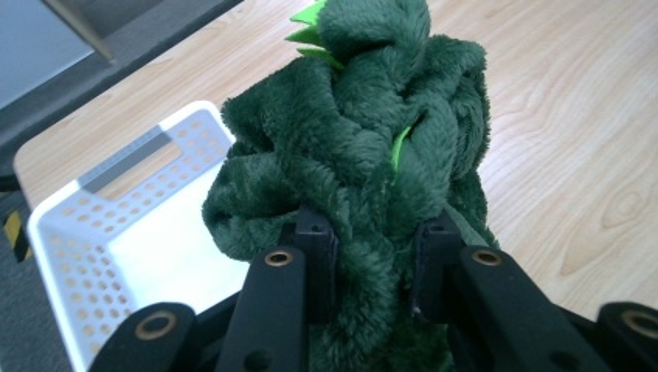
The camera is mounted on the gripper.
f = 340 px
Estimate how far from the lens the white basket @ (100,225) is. about 307 mm
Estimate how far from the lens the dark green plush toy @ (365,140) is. about 75 mm
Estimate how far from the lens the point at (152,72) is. about 412 mm
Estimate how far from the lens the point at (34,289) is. about 977 mm
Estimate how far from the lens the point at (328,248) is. about 77 mm
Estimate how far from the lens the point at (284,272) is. about 67 mm
